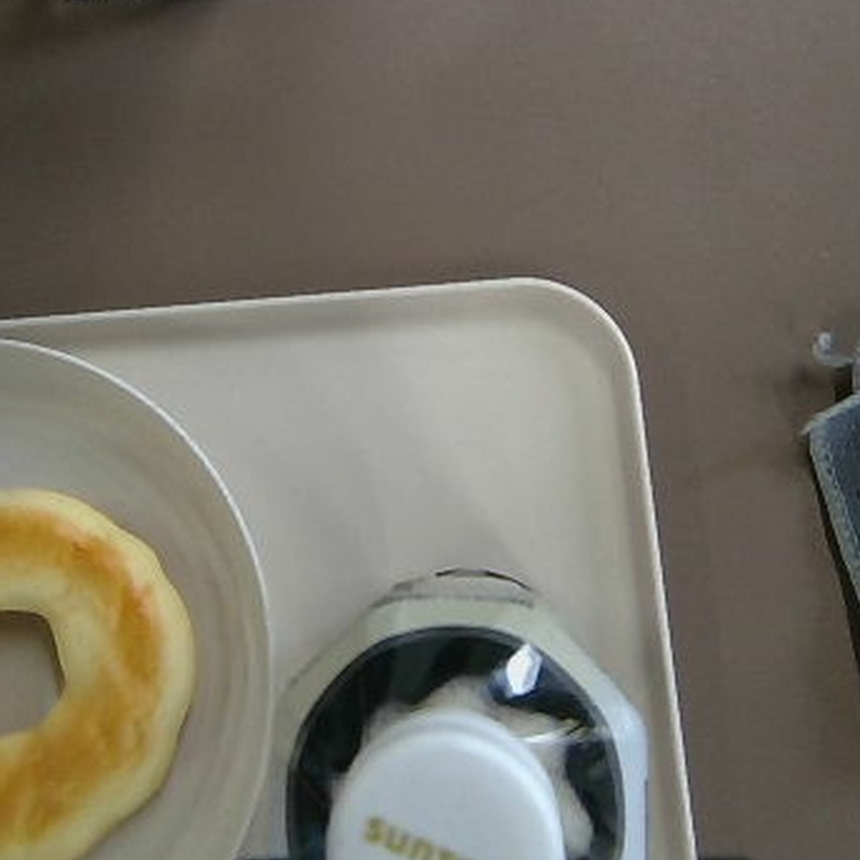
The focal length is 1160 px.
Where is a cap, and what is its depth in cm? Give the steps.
Position in the image: (453, 808)
Edge pixels: (336, 795), (556, 795)
Size in the image = 556 - 336 = 220 px
Real size: about 3.4 cm
Distance = focal length * real size / size in the image = 1160 * 3.4 / 220 = 17.9 cm
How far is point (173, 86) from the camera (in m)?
0.40
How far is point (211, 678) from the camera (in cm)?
33.9
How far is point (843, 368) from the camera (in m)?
0.36
